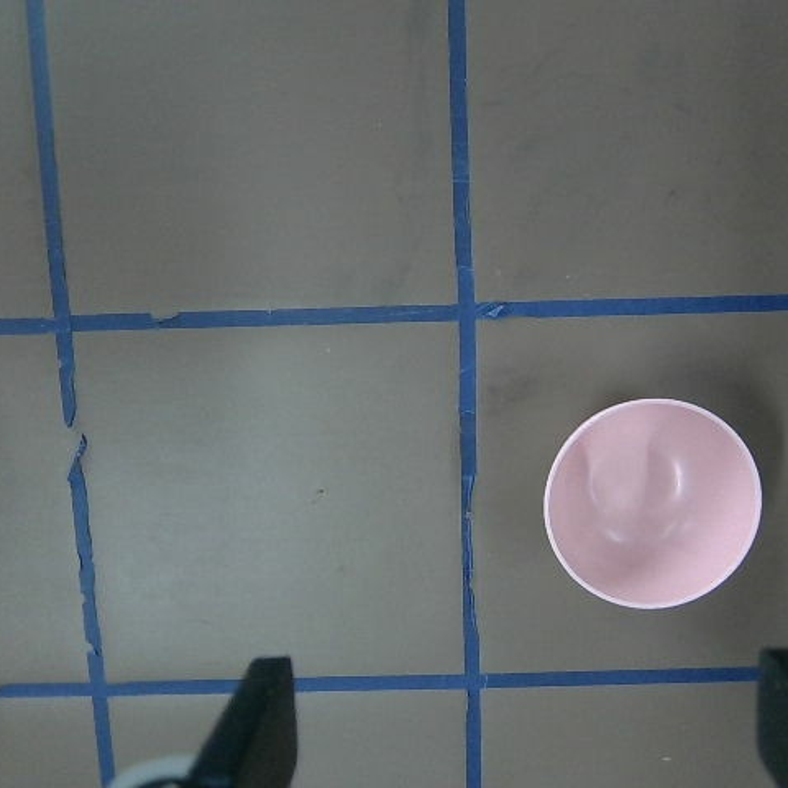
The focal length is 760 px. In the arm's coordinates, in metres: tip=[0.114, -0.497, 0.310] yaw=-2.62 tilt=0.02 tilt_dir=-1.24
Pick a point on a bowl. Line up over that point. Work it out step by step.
Bowl: at (652, 488)
Going straight down, the gripper lands at: (487, 449)
Gap right in the picture ≈ 0.101 m
Gap up in the picture ≈ -0.027 m
Picture right, in the arm's axes = (cos(yaw), sin(yaw)) = (cos(-2.62), sin(-2.62)) = (-0.867, -0.498)
Picture up, in the arm's axes = (-sin(yaw), cos(yaw)) = (0.498, -0.867)
Move = gap right × picture right + gap up × picture up = 0.101 × (-0.867, -0.498) + (-0.027) × (0.498, -0.867) = (-0.101, -0.027) m
New position = tip + move = (0.114, -0.497) + (-0.101, -0.027) = (0.013, -0.524) m
Distance to move = √((-0.101)² + (-0.027)²) = 0.105 m
Lined up to begin with (within 0.02 m)? 0.105 ≥ 0.02, so no
